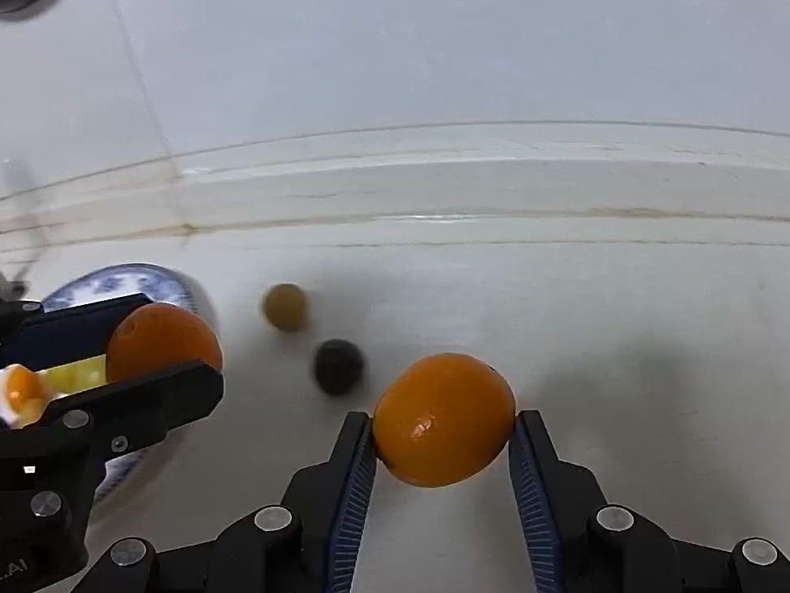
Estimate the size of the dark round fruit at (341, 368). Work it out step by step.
Actual size ≈ 2.7 cm
Opposite edges: (311, 368), (366, 368)
Size in the image = 366 − 311 = 55 px
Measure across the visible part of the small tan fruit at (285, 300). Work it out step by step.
Actual size ≈ 2.8 cm
Opposite edges: (285, 283), (285, 332)
Size in the image = 332 − 283 = 49 px
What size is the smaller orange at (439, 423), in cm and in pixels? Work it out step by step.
Actual size ≈ 3.5 cm
Opposite edges: (389, 472), (496, 371)
Size in the image = √((496 − 389)² + (472 − 371)²) = 147 px
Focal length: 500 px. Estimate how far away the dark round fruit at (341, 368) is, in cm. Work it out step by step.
Distance = focal length × actual size / size in the image = 500 × 2.7 / 55 = 24.5 cm
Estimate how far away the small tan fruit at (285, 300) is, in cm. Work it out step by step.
Distance = focal length × actual size / size in the image = 500 × 2.8 / 49 = 28.6 cm
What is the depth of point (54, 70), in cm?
28.1
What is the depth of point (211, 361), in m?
0.146
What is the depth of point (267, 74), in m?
0.289
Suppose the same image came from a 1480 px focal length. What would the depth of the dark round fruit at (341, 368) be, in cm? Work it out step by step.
Distance = focal length × actual size / size in the image = 1480 × 2.7 / 55 = 72.7 cm
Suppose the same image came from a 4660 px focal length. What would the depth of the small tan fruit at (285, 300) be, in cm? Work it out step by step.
Distance = focal length × actual size / size in the image = 4660 × 2.8 / 49 = 266.3 cm
